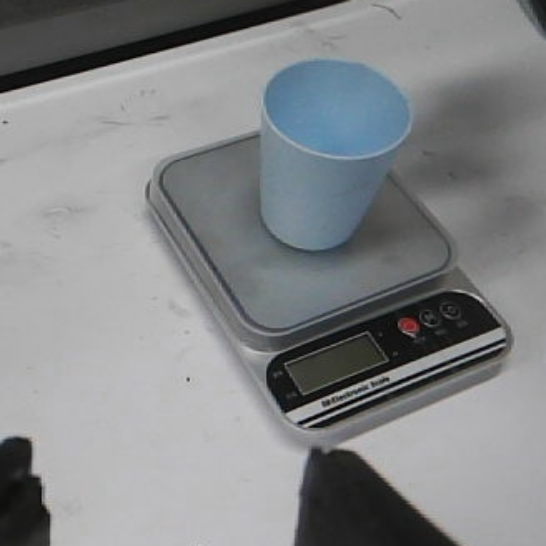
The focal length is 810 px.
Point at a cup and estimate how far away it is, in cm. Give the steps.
Location: (337, 117)
Edge pixels: (274, 234), (359, 64)
Apparent span = √((359 - 274)² + (234 - 64)²) = 190 px
Physical span ≈ 9.9 cm
Distance from the camera = focal length × physical span / apparent span = 810 × 9.9 / 190 = 42.2 cm
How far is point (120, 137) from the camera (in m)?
0.567
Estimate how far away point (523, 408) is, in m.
0.449
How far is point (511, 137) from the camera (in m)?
0.588
